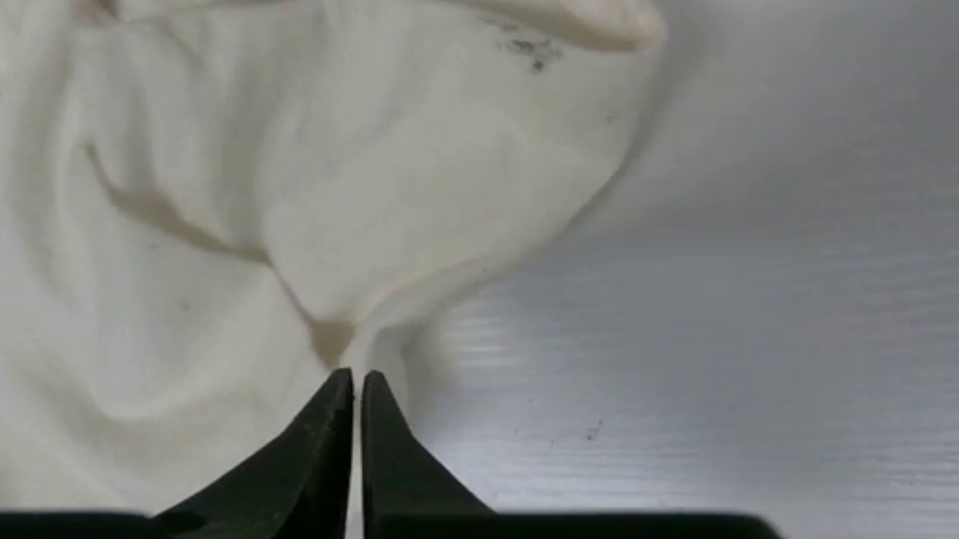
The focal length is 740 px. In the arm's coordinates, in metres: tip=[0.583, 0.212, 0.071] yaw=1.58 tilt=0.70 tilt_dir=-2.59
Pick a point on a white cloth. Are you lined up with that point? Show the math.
White cloth: at (175, 119)
Where the gripper would land if it went straight down: (436, 319)
Error right in the image ≈ -0.072 m
Error up in the image ≈ 0.049 m
Image right, in the arm's axes = (cos(yaw), sin(yaw)) = (cos(1.58), sin(1.58)) = (-0.009, 1.000)
Image up, in the arm's axes = (-sin(yaw), cos(yaw)) = (-1.000, -0.009)
Move = error right * image right + error up * image up = -0.072 * (-0.009, 1.000) + 0.049 * (-1.000, -0.009) = (-0.048, -0.072) m
New position = tip + move = (0.583, 0.212) + (-0.048, -0.072) = (0.535, 0.140) m
Distance to move = sqrt((-0.048)^2 + (-0.072)^2) = 0.087 m
Lined up (within 0.02 m)? 0.087 >= 0.02, so no
